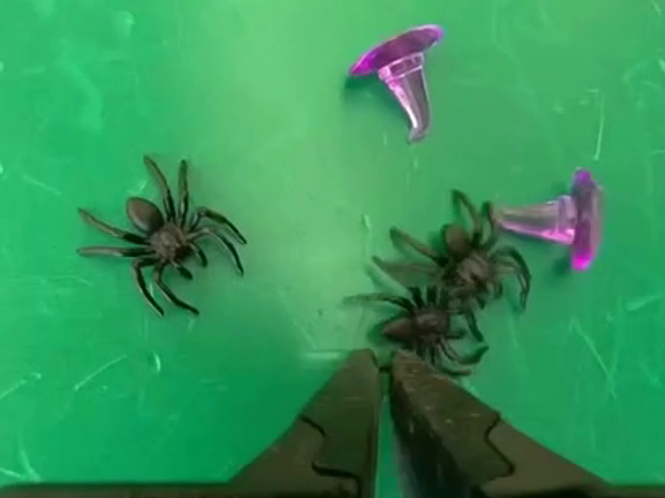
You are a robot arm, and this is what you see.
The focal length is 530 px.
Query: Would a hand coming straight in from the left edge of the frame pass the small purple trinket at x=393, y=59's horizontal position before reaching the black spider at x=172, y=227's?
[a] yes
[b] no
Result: b
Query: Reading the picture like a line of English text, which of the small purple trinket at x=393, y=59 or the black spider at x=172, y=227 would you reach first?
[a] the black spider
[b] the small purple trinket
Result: a
